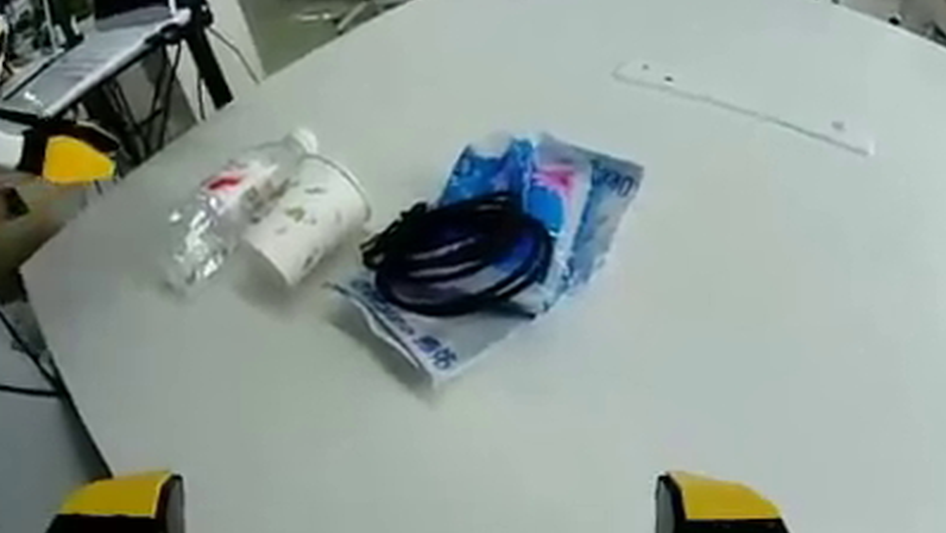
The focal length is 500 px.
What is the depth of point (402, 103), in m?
0.526
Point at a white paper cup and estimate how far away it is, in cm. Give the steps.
Position in the image: (322, 205)
Endpoints: (266, 263), (349, 175)
Size in pixels = sqrt((349 - 266)**2 + (263 - 175)**2) = 121 px
Actual size ~ 8.3 cm
Distance from the camera = focal length * actual size / size in pixels = 500 * 8.3 / 121 = 34.3 cm
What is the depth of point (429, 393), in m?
0.270
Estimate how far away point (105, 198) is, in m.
0.540
